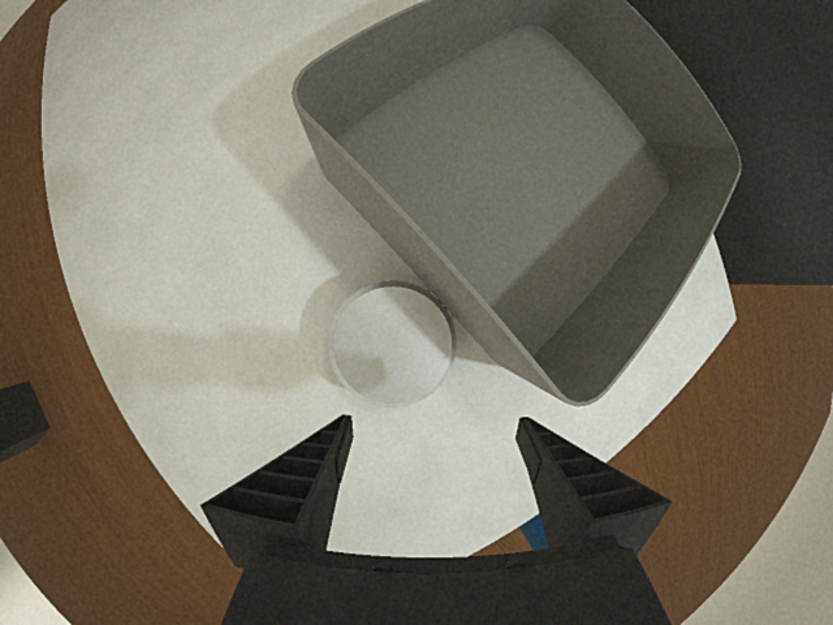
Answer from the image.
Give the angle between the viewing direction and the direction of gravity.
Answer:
8 degrees
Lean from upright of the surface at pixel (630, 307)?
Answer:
0 degrees
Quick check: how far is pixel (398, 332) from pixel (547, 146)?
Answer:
0.206 metres
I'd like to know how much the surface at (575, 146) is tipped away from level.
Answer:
0 degrees
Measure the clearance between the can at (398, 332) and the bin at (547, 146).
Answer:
0.004 metres
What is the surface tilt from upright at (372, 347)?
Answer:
90 degrees
